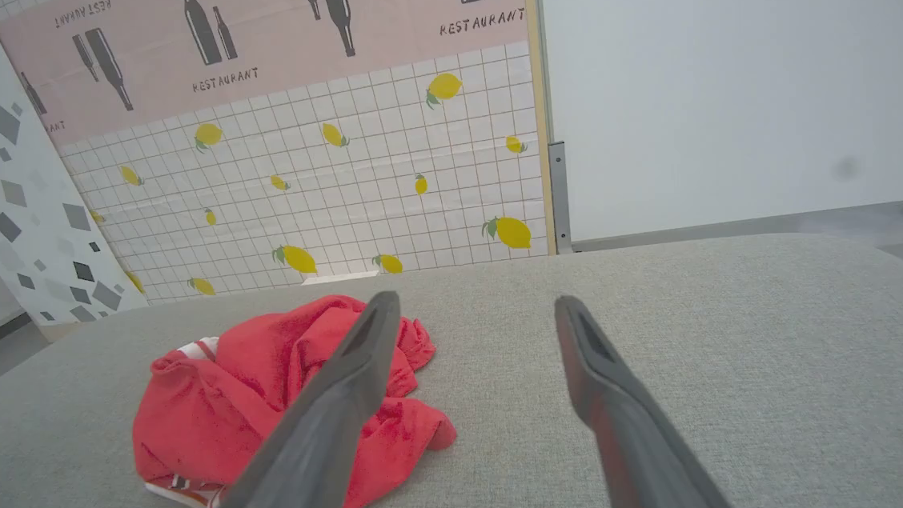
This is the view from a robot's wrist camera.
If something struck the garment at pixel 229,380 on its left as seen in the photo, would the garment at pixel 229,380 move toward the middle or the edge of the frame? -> the middle
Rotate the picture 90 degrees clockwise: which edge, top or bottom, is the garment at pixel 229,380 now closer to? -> top
